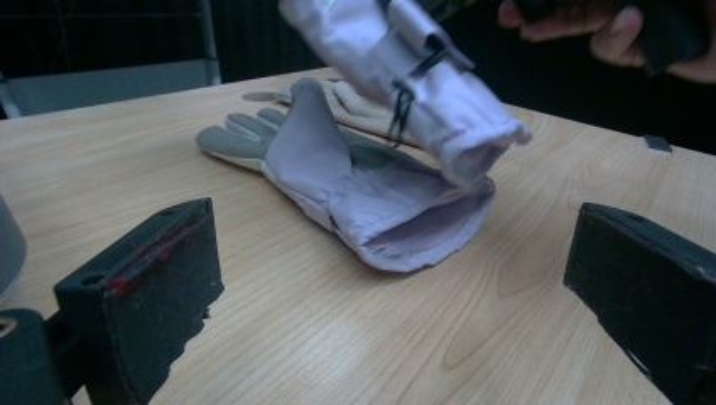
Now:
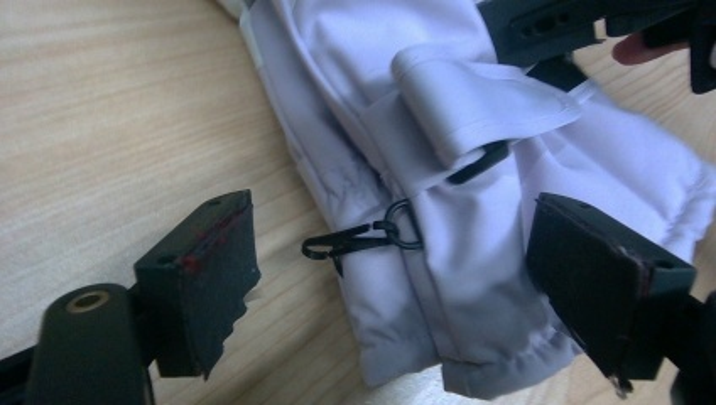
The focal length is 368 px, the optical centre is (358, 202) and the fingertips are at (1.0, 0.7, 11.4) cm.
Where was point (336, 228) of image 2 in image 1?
[335, 212]
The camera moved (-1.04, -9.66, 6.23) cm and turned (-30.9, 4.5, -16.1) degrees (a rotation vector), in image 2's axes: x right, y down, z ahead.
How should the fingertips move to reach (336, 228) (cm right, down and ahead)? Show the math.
In image 1: (335, 212)
Lens distortion: small
Corrected for the turn = (335, 212) rotated by (30.9, -4.5, 16.1) degrees = (329, -16)
Parallax in y = -16 − 228 = -244 px
Pixels from centre = -16 − 202 = -218 px
Depth = (focal length × move down − pixels from centre × move ahead) / parallax = (368 × (-9.66) − (-218) × 6.23) / (-244) = (-3554.88 − (-1358.14)) / (-244) = -2196.74 / (-244) = 9.0 cm
Right of the camera = (x − centre x) × depth / focal length = (336 − 358) × 9.0 / 368 = -0.5 cm
Down from the camera = (y − centre y) × depth / focal length = (228 − 202) × 9.0 / 368 = 0.6 cm
Offset = (right, down, depth) − fingertips = (-0.5, 0.6, 9.0) − (1.0, 0.7, 11.4) = (-1.5, -0.1, -2.4) cm
Between the fingers? yes
